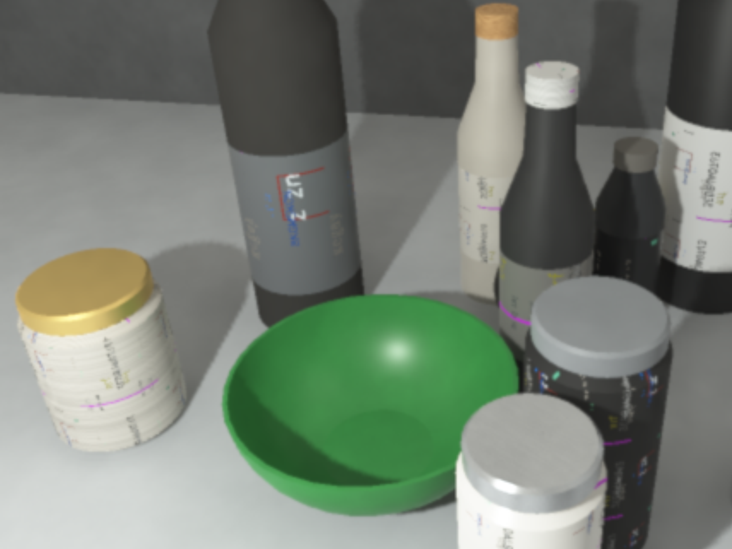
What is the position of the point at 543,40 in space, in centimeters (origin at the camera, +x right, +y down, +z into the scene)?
(19.6, -26.0, 91.8)

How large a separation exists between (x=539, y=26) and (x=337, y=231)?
42.8 cm

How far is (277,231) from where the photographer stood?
2.016ft

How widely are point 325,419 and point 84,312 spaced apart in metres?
0.17

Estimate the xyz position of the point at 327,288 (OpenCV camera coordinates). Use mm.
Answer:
(-29, 10, 645)

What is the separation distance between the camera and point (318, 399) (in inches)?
22.98

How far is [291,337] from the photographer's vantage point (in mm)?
583

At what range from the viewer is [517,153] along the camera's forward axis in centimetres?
60.6

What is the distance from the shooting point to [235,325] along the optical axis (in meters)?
0.69

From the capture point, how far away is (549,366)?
401 millimetres

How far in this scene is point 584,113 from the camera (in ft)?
3.12

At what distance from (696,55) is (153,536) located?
0.46m

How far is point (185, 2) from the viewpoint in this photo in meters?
1.03
